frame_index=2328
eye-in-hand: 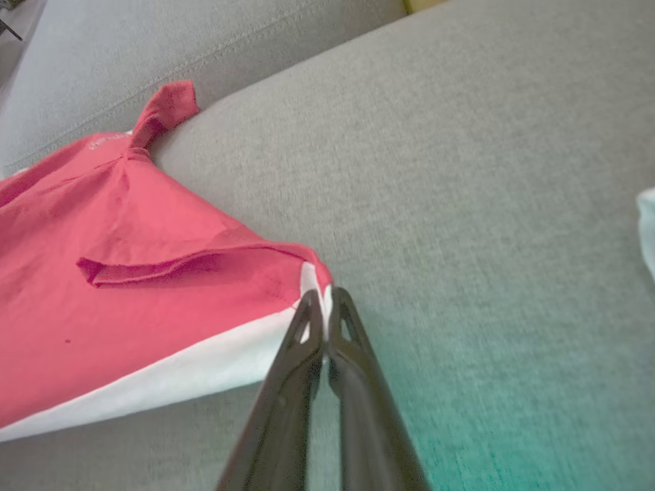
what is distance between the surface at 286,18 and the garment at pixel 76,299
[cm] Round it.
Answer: I get 32cm.
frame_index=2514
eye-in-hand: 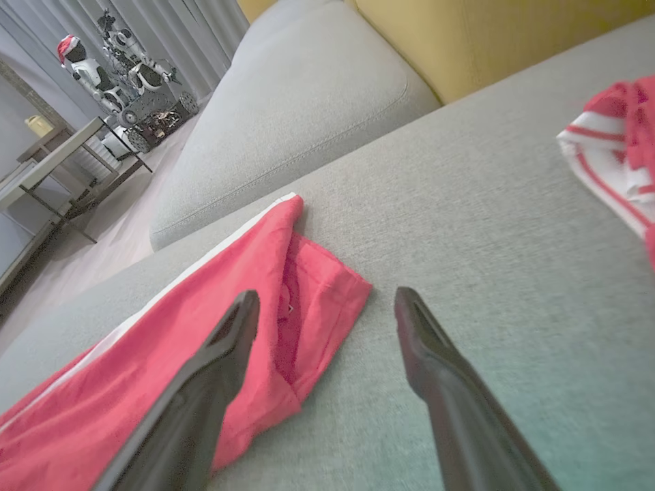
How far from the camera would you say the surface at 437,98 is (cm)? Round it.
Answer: I'd say 53cm.
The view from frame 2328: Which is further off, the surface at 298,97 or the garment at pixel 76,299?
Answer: The surface at 298,97 is farther.
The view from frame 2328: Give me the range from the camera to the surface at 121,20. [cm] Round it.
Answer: Depth: 40cm.
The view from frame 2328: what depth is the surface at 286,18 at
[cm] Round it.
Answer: 34cm, roughly.
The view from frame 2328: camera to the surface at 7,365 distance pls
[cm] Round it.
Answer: 15cm, roughly.
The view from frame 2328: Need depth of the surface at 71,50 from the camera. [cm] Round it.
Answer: The camera is 42cm from the surface at 71,50.
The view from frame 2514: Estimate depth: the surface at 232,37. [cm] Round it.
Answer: Around 320cm.
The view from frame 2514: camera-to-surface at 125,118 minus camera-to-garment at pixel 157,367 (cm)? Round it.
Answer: The surface at 125,118 sits 272cm further back.
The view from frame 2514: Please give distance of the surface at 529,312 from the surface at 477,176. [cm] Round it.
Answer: The distance is about 11cm.
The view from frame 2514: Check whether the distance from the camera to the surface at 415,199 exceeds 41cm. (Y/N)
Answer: N
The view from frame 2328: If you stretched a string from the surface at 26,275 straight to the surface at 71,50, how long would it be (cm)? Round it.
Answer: Looks like 38cm.
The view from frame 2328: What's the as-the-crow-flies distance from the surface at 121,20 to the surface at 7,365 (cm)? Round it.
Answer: About 41cm, straight-line.
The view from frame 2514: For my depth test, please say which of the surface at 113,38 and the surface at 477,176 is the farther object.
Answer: the surface at 113,38
